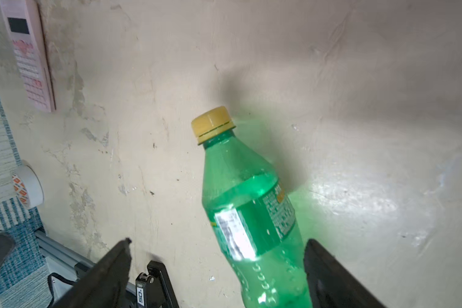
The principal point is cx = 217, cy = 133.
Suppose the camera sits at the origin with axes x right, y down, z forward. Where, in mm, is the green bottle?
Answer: [19, 40, 133]
